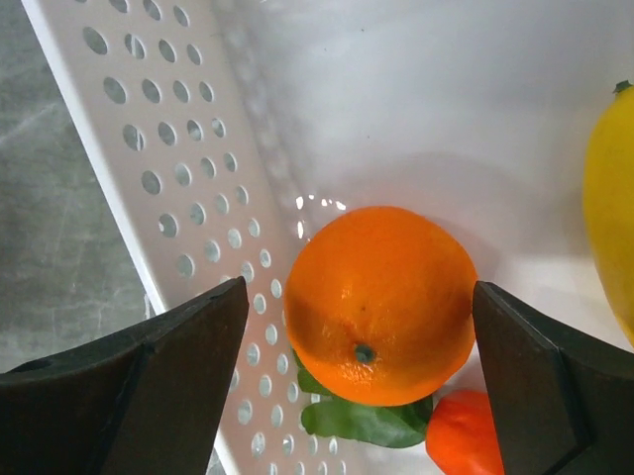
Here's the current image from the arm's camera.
With y measured upward from the image's bottom edge, which of the red pepper @ 461,439 or the orange @ 379,286 comes first when sorting by y ascending?
The red pepper.
Scanning this photo from bottom to top, which do you reach first, the red pepper @ 461,439 or the orange @ 379,286?
The red pepper.
Should someone behind the camera, looking the same way, grab the red pepper @ 461,439 with their right or left hand to avoid reaching across their body?
Right.
